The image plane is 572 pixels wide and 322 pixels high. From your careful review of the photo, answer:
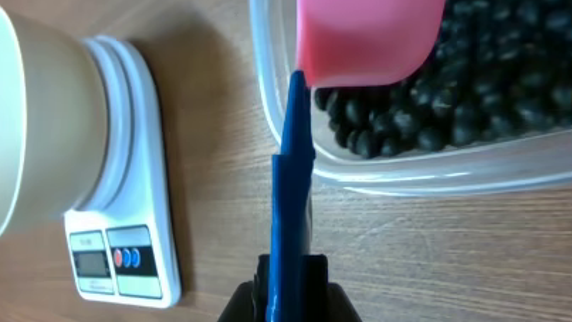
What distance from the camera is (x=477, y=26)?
16.2 cm

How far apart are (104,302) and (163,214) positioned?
6.13 inches

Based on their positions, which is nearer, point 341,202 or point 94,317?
point 341,202

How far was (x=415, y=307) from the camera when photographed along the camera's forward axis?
0.717 feet

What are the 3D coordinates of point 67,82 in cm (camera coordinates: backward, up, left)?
(-29.9, 5.1, 14.3)

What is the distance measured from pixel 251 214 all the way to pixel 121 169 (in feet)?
0.37

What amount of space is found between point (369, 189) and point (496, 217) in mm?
74

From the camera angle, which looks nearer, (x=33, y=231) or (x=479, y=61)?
(x=479, y=61)

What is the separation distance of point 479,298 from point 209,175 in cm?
18.8

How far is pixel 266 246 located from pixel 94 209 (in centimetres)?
15.8

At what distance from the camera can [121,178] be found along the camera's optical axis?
0.34 metres

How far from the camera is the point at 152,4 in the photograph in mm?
362

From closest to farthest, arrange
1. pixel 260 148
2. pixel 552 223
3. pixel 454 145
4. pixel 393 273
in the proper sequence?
pixel 454 145, pixel 552 223, pixel 393 273, pixel 260 148

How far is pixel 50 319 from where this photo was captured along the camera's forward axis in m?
0.52

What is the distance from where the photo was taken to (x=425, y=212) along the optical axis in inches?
8.38

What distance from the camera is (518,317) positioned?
18.7 centimetres

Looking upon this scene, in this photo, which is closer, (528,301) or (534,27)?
(534,27)

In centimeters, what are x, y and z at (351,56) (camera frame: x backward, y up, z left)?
(-12.0, 2.8, -1.7)

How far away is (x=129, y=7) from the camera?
386 mm

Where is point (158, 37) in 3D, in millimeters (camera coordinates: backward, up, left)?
(-359, 97, 100)

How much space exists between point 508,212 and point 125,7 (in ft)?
1.13

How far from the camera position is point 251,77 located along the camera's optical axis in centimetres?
28.8

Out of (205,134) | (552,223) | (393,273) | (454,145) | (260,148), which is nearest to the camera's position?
(454,145)
